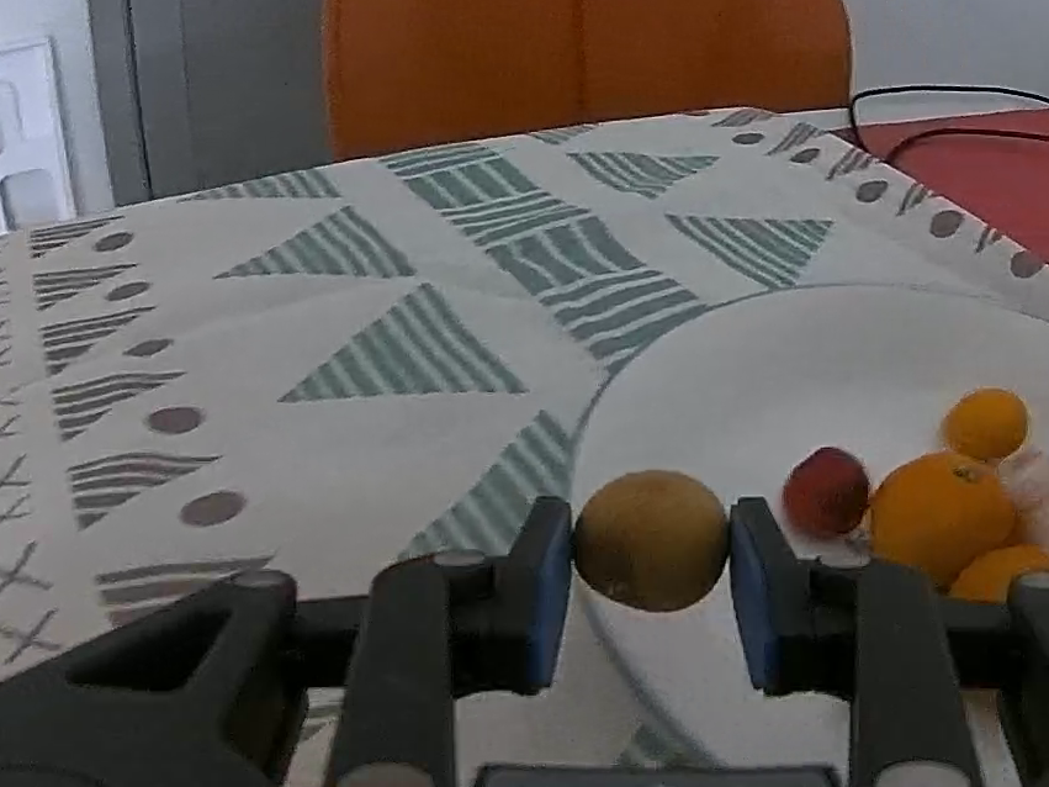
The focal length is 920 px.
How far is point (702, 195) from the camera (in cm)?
42.8
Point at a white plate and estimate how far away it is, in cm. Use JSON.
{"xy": [851, 343], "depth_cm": 29.1}
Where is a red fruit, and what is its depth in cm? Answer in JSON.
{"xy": [826, 491], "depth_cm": 23.8}
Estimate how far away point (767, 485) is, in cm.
25.6
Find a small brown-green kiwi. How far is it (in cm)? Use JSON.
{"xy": [650, 555], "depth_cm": 13.7}
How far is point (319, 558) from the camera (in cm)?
22.3
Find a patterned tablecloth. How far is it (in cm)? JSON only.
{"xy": [111, 368], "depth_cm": 27.6}
